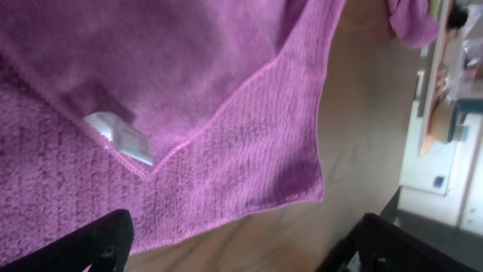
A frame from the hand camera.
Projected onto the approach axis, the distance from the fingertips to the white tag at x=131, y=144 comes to 4.9 cm.
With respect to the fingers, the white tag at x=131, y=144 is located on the left.
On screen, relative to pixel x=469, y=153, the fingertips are lower.
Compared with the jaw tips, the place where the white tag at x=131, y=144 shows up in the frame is higher.
